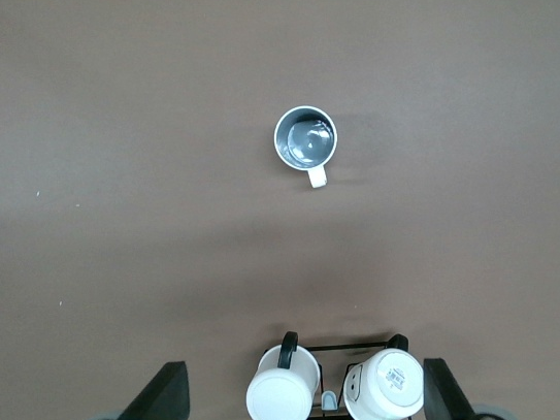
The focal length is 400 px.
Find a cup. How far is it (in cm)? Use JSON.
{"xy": [283, 387], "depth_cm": 52.2}
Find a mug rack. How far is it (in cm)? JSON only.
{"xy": [331, 406], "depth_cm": 53.2}
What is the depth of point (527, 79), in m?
0.584
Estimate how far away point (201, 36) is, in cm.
59.5
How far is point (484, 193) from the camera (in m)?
0.612
